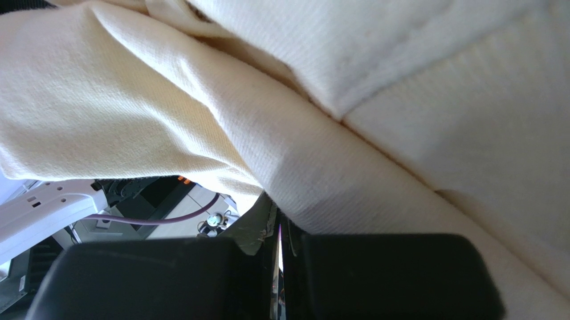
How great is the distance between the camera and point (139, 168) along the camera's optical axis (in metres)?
0.138

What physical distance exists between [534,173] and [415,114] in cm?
3.6

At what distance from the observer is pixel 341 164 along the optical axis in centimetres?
8.8

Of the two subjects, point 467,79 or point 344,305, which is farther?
point 467,79

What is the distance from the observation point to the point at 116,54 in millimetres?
117

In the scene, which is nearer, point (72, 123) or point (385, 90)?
point (385, 90)

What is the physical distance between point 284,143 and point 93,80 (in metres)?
0.088

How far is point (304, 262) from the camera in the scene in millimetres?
39

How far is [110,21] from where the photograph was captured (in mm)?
110

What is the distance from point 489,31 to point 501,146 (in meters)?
0.033

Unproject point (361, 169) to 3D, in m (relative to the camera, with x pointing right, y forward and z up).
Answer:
(0.025, 0.088, -0.003)

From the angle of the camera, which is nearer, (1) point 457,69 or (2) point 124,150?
(1) point 457,69

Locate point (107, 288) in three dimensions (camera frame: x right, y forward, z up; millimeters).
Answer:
(-19, 32, -14)

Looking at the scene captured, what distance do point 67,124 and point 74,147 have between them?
11mm

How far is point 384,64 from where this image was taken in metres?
0.082

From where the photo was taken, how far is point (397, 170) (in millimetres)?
92

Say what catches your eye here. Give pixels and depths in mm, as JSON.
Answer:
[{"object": "cream cloth", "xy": [374, 94], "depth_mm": 89}]

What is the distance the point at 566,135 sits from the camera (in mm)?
73
